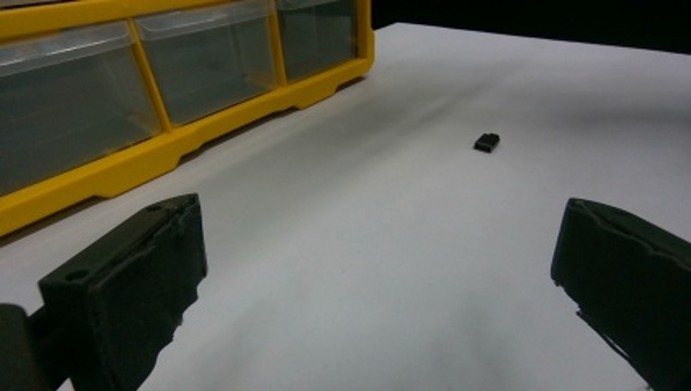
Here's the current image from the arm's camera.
<question>Range to pixel <108, 52>, in cm? Format: JSON</question>
<answer>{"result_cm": 22.8}</answer>
<question>How far back from the lens is pixel <207, 328>, in cm? Format: JSON</question>
<answer>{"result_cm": 16.4}</answer>
<question>How far does pixel <149, 243> lie from the point of view of this shot, in cm? Format: JSON</question>
<answer>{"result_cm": 6.9}</answer>
<question>Pixel <488, 70> and pixel <422, 277>: which one is nearer to the camera? Format: JSON</question>
<answer>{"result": "pixel <422, 277>"}</answer>
